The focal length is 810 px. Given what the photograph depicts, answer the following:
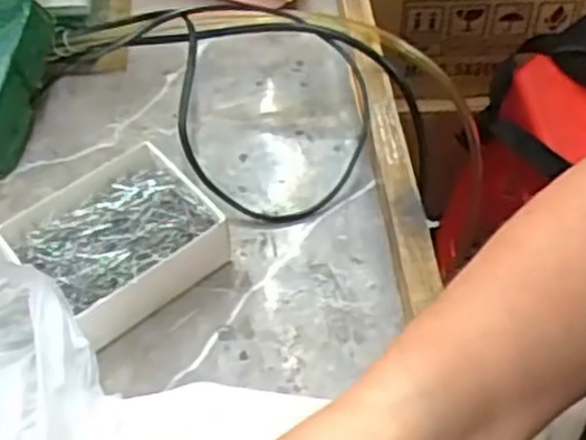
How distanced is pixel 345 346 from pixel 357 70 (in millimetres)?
180

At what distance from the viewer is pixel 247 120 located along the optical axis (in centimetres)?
53.2

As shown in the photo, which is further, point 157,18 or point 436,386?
point 157,18

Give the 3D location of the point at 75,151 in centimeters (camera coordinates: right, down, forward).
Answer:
(-14.0, -4.4, 51.6)

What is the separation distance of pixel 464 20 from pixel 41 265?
61.7cm

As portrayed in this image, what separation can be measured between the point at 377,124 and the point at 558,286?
208mm

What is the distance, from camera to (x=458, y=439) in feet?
0.922

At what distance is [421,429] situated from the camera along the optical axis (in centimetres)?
26.8

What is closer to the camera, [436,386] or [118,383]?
[436,386]

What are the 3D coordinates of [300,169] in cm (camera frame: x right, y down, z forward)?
(0.5, -3.2, 50.5)

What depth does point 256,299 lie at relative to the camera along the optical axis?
1.471 feet

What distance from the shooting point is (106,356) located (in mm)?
425

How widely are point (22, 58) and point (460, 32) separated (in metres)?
0.552

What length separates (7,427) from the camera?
37.6 cm

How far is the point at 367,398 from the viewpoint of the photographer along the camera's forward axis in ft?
0.890

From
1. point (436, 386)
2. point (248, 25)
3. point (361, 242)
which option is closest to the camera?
point (436, 386)

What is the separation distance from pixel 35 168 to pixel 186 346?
0.165 m

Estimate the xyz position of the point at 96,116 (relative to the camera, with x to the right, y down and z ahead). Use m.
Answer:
(-0.130, -0.069, 0.531)

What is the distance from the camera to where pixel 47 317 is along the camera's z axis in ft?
1.250

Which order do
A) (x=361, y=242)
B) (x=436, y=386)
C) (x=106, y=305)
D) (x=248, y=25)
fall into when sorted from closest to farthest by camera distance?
(x=436, y=386), (x=106, y=305), (x=361, y=242), (x=248, y=25)

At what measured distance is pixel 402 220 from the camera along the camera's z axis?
0.448 metres

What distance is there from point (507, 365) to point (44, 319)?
21.3 centimetres

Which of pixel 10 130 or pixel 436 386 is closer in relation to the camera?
pixel 436 386
